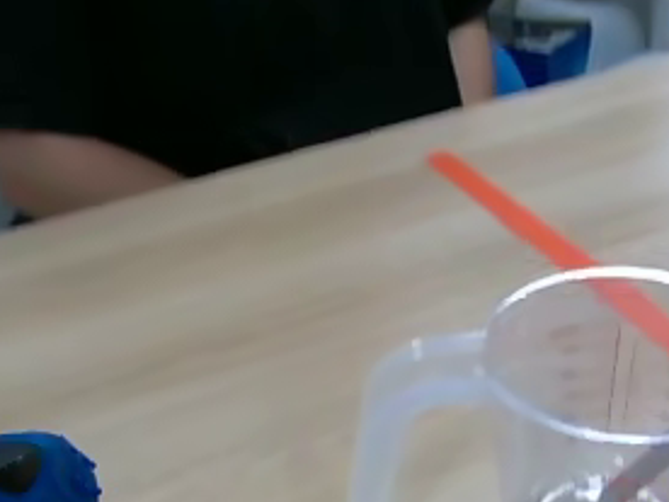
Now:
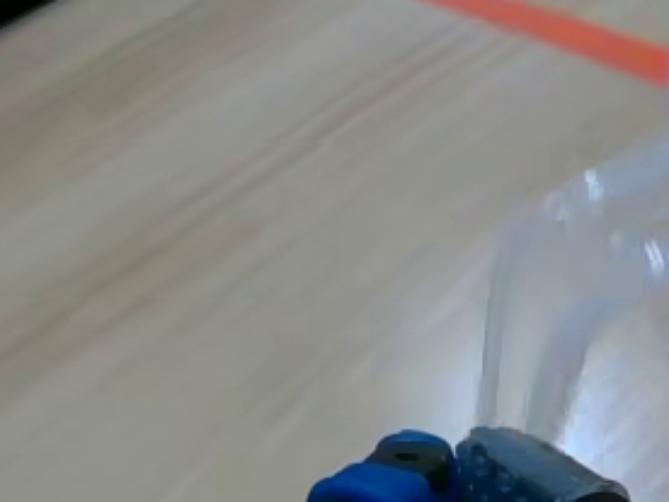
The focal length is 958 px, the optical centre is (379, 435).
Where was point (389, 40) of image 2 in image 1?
[458, 241]
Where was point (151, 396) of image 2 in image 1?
[200, 423]
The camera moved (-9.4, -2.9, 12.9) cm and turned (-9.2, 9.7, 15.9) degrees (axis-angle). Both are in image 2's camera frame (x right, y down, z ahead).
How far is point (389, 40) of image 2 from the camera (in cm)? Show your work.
Match in image 1: (458, 241)
Lens distortion: small
Corrected for the turn = (458, 241) rotated by (9.2, -9.7, -15.9) degrees = (216, 82)
Disparity in x = 216 − 389 = -173 px
Pixels from centre = 216 − 379 = -163 px
Depth = (focal length × move right − pixels from centre × move ahead) ÷ disparity = (958 × (-9.4) − (-163) × 12.9) ÷ (-173) = (-9005.2 − (-2102.7)) ÷ (-173) = -6902.5 ÷ (-173) = 39.9 cm
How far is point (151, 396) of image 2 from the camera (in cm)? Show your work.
Match in image 1: (200, 423)
Lens distortion: small
Corrected for the turn = (200, 423) rotated by (9.2, -9.7, -15.9) degrees = (6, 341)
Disparity in x = 6 − 151 = -145 px
Pixels from centre = 6 − 379 = -373 px
Depth = (focal length × move right − pixels from centre × move ahead) ÷ disparity = (958 × (-9.4) − (-373) × 12.9) ÷ (-145) = (-9005.2 − (-4811.7)) ÷ (-145) = -4193.5 ÷ (-145) = 28.9 cm
